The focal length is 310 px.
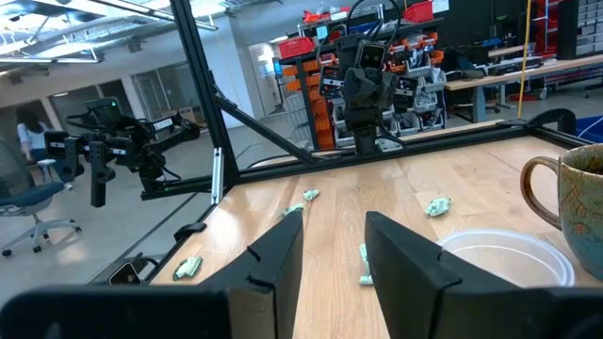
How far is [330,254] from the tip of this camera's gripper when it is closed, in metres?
0.32

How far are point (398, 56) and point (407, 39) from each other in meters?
0.23

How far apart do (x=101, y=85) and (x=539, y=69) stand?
6062mm

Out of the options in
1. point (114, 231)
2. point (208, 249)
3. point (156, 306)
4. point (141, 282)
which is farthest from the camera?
point (114, 231)

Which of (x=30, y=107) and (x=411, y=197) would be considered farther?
(x=30, y=107)

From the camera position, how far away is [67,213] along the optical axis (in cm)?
424.9

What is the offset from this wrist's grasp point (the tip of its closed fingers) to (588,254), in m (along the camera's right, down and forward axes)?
(0.245, 0.056, 0.162)

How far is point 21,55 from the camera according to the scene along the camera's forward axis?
4764 mm

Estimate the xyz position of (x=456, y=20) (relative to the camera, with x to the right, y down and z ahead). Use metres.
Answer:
(1.775, -1.782, 3.520)

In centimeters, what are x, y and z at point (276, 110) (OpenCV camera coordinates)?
(-52.5, -112.9, 557.7)

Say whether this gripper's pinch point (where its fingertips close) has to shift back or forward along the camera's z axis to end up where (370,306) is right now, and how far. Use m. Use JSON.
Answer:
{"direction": "forward", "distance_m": 0.202}

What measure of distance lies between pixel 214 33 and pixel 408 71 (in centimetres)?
393.4

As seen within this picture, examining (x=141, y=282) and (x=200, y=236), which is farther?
(x=200, y=236)

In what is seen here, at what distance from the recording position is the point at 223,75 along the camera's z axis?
17.886ft

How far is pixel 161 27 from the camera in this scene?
5072 mm

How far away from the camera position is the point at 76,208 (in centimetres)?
435.9

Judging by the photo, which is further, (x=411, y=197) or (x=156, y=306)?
(x=411, y=197)

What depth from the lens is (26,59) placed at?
472.5 cm

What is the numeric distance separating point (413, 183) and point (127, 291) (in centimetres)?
58.9

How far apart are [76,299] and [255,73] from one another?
18.808ft

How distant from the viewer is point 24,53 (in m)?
4.76

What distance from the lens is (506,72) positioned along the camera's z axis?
2713 mm

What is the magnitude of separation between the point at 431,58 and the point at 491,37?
1.47m

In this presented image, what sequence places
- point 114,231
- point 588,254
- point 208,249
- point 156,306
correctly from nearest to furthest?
point 156,306, point 588,254, point 208,249, point 114,231

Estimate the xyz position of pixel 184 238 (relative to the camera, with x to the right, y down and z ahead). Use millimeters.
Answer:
(-230, 127, 575)

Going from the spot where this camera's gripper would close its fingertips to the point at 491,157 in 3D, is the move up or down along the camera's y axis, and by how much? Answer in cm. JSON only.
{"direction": "up", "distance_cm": 4.8}

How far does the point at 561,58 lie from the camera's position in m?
2.53
